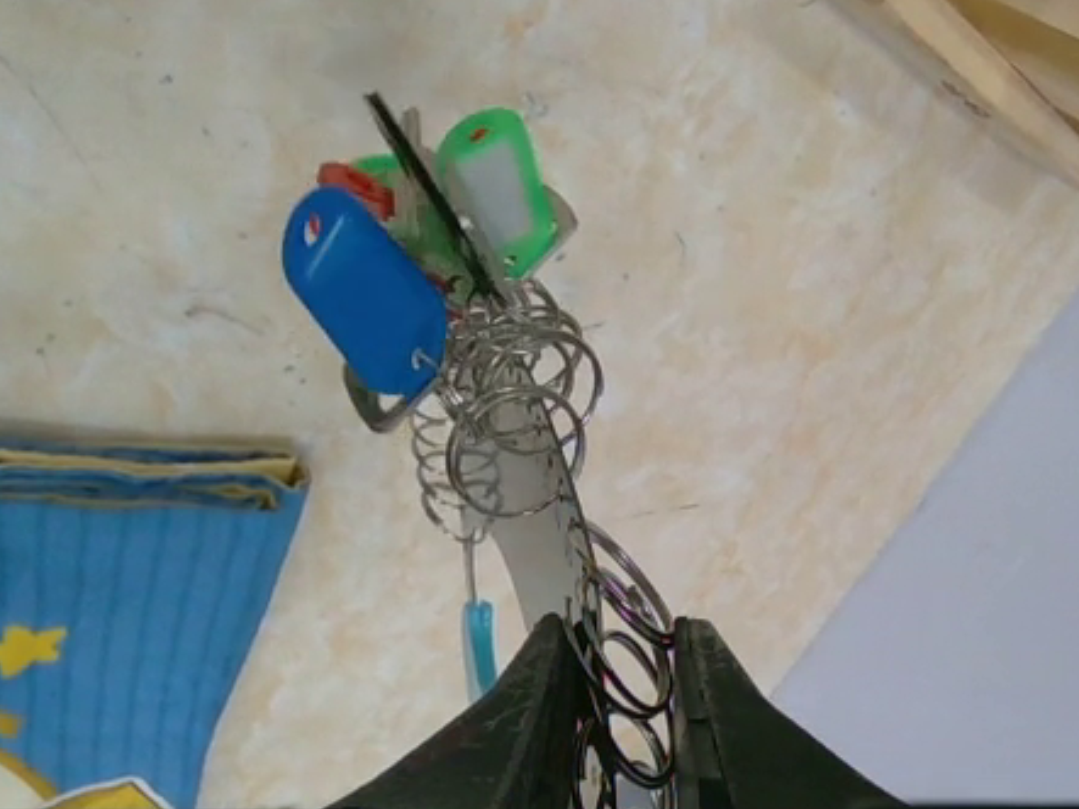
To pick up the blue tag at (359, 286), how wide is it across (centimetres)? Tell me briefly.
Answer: Around 2.1 cm, I'd say.
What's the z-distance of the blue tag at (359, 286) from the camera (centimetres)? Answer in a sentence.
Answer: The depth is 17.0 cm.
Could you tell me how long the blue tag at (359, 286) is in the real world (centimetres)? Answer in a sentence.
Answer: That's around 4.0 cm.
